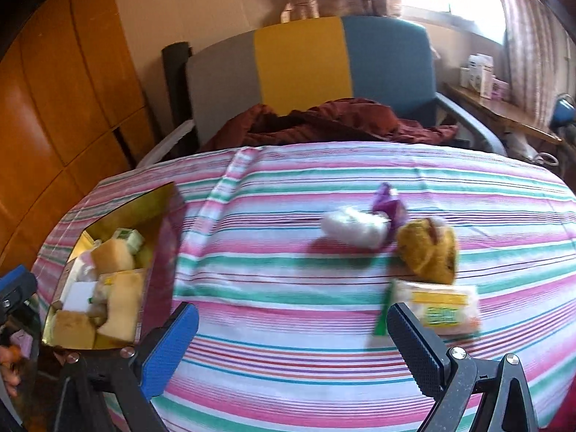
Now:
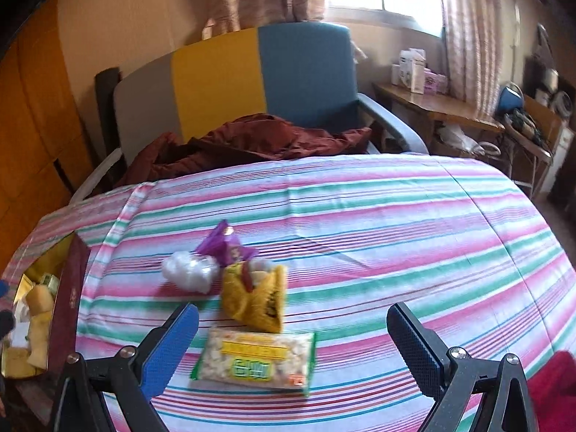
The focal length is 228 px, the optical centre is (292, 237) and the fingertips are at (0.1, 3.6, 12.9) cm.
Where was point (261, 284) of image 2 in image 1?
[443, 238]
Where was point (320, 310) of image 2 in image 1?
[470, 269]
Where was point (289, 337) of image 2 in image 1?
[462, 288]
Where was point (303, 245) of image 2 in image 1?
[444, 216]
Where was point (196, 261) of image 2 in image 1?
[371, 216]
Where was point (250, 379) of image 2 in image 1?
[442, 326]
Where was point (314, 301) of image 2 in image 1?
[465, 262]
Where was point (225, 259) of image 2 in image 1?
[395, 217]
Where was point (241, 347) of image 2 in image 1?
[430, 296]
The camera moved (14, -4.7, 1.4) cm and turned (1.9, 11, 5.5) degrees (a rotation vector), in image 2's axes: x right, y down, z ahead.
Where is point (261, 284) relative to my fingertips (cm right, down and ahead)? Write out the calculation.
Same point in image 1: (443, 238)
Lens distortion: too large to triangulate
Estimated depth ≈ 20.2 cm
Right of the camera = (x - centre x) × depth / focal length = (261 - 292) × 20.2 / 228 = -2.7 cm
Down from the camera = (y - centre y) × depth / focal length = (284 - 237) × 20.2 / 228 = 4.2 cm
Offset = (right, down, depth) - fingertips = (-2.7, 4.2, 20.2) - (0.1, 3.6, 12.9) = (-2.8, 0.6, 7.3) cm
Would the fingertips close on that exact spot? no
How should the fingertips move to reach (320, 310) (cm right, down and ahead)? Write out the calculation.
Same point in image 1: (470, 269)
Lens distortion: too large to triangulate
Estimated depth ≈ 22.0 cm
Right of the camera ≈ 2.8 cm
Down from the camera ≈ 7.4 cm
Offset = (right, down, depth) - fingertips = (2.8, 7.4, 22.0) - (0.1, 3.6, 12.9) = (2.7, 3.8, 9.1) cm
Would the fingertips close on that exact spot? no
